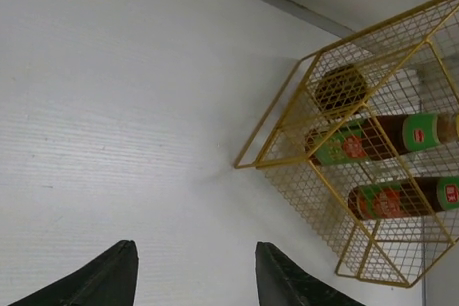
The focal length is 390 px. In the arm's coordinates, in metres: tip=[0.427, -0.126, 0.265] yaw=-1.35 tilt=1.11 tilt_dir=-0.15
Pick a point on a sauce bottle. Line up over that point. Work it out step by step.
Sauce bottle: pixel (358, 141)
Spot straight below the gripper: (40, 248)
Error right in the picture ~ 0.309 m
Error up in the picture ~ 0.117 m
Picture right, in the arm's axes = (cos(yaw), sin(yaw)) = (cos(-1.35), sin(-1.35)) = (0.219, -0.976)
Picture up, in the arm's axes = (-sin(yaw), cos(yaw)) = (0.976, 0.219)
Move = error right * picture right + error up * picture up = 0.309 * (0.219, -0.976) + 0.117 * (0.976, 0.219) = (0.182, -0.276) m
Goal = tip + move = (0.427, -0.126) + (0.182, -0.276) = (0.609, -0.402) m
Length of the move = sqrt(0.182**2 + (-0.276)**2) = 0.331 m
Lined up before the move (within 0.02 m)? 0.331 >= 0.02, so no
